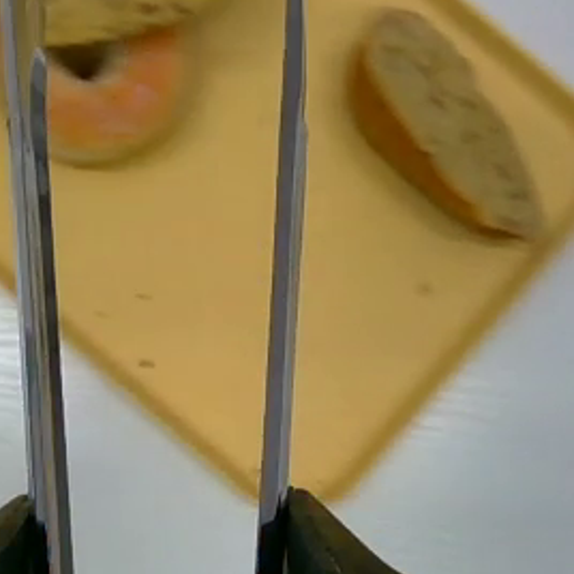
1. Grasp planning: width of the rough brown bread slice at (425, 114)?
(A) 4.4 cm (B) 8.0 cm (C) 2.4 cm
(A) 4.4 cm
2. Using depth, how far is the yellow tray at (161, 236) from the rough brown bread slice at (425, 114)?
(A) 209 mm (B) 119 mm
(B) 119 mm
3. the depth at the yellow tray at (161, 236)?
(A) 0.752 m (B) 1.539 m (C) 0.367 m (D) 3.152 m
(C) 0.367 m
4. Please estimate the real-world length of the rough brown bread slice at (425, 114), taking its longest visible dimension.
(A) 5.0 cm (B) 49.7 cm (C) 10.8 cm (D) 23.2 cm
(C) 10.8 cm
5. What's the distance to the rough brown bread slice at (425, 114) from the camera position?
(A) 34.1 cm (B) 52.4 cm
(A) 34.1 cm
